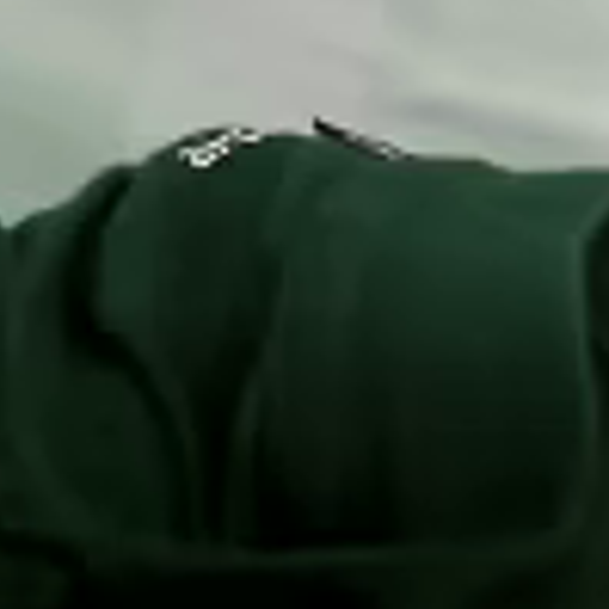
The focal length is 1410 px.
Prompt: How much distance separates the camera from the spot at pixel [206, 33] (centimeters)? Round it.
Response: 26 cm

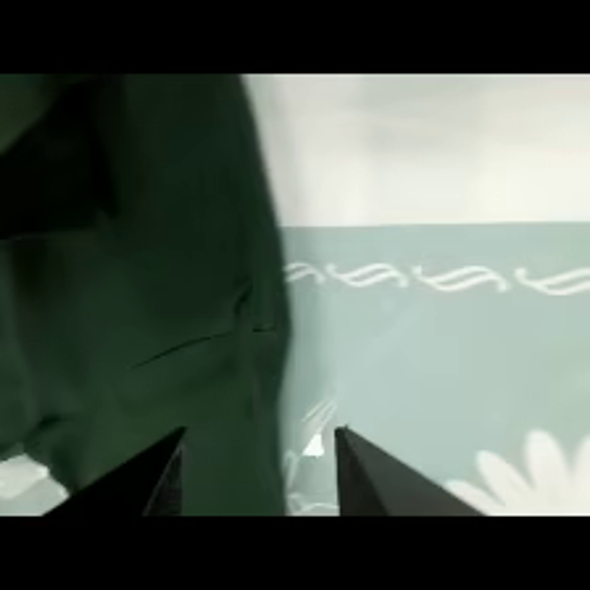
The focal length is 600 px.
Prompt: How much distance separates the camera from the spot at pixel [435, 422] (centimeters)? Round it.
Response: 24 cm

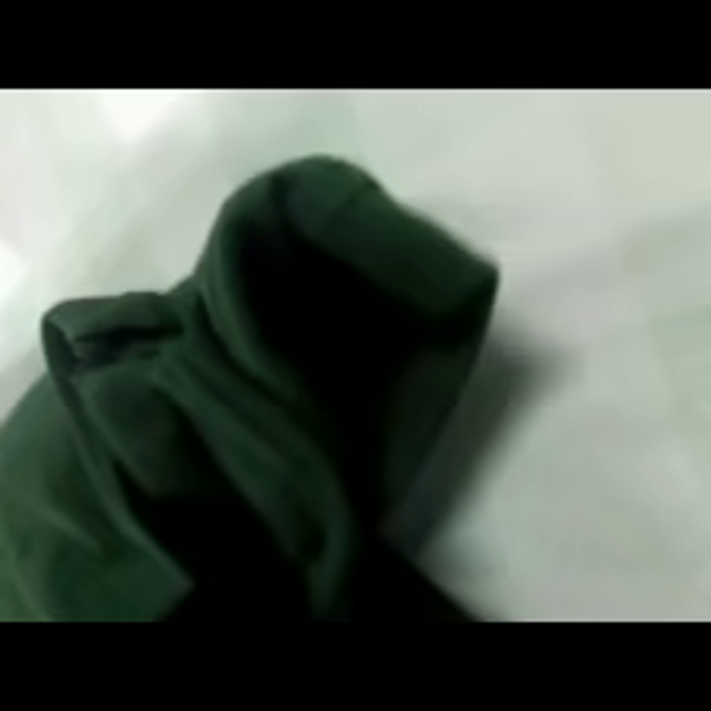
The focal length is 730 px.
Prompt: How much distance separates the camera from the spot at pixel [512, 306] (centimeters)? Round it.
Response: 13 cm

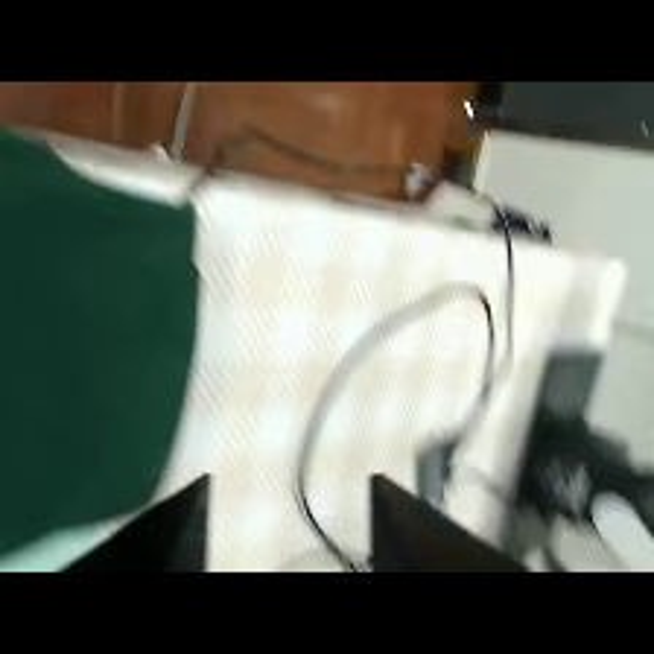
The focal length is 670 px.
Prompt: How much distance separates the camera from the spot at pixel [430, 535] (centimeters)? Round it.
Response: 15 cm

